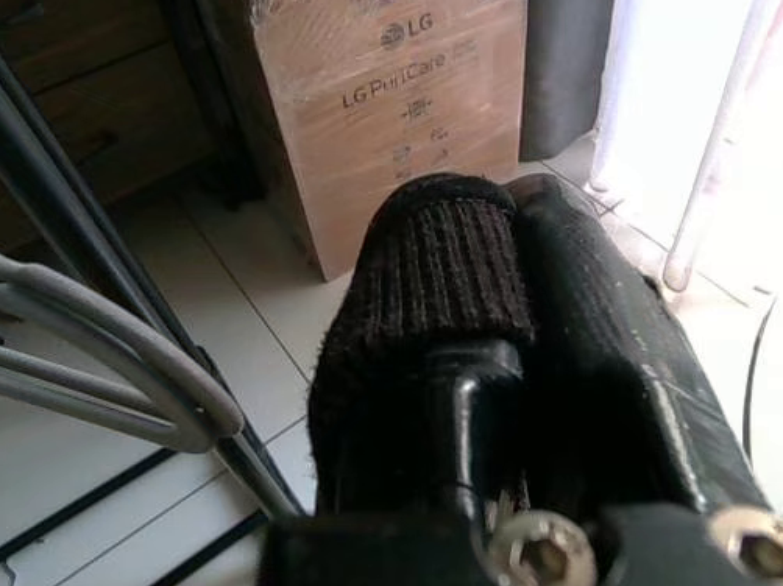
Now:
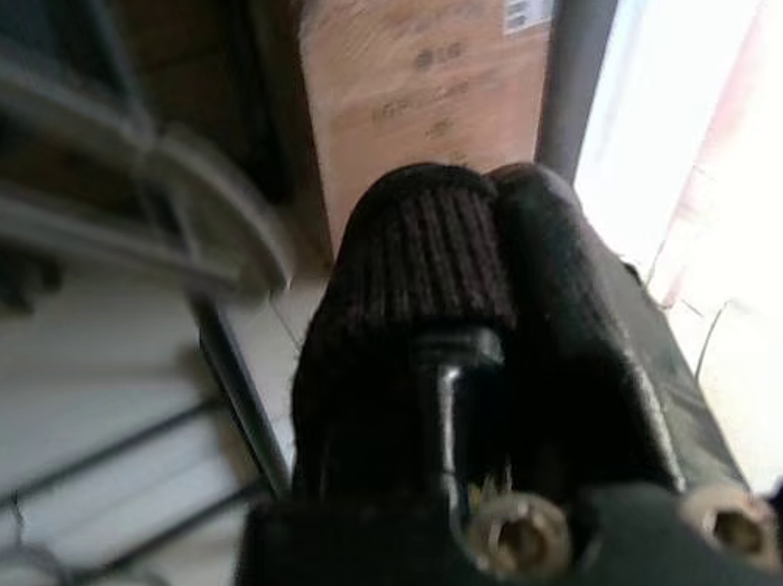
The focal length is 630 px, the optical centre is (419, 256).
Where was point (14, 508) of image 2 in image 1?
[4, 562]
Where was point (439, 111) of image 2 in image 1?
[414, 89]
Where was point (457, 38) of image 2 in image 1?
[427, 7]
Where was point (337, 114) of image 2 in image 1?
[304, 104]
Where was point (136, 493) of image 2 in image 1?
[132, 533]
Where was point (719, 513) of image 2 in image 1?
on the gripper
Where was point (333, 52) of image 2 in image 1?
[291, 37]
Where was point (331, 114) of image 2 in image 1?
[297, 105]
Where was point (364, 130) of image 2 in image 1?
[335, 118]
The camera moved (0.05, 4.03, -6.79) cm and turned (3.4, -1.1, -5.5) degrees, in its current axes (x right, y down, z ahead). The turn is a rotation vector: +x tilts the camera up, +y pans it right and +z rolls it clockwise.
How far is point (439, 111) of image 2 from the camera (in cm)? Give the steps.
In image 1: (414, 89)
Lens distortion: small
Corrected for the turn = (414, 89) rotated by (-3.4, 1.1, 5.5) degrees = (440, 129)
Shift in y = 129 − 111 = 18 px
Pixels from centre = 129 − 256 = -127 px
Depth = (focal length × move down − pixels from centre × move ahead) ÷ shift = (630 × 4.03 − (-127) × (-6.79)) ÷ 18 = (2538.9 − 862.33) ÷ 18 = 1676.57 ÷ 18 = 93.1 cm
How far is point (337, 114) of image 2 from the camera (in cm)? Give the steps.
In image 1: (304, 104)
Lens distortion: small
Corrected for the turn = (304, 104) rotated by (-3.4, 1.1, 5.5) degrees = (331, 134)
Shift in y = 134 − 114 = 20 px
Pixels from centre = 134 − 256 = -122 px
Depth = (focal length × move down − pixels from centre × move ahead) ÷ shift = (630 × 4.03 − (-122) × (-6.79)) ÷ 20 = (2538.9 − 828.38) ÷ 20 = 1710.52 ÷ 20 = 85.5 cm
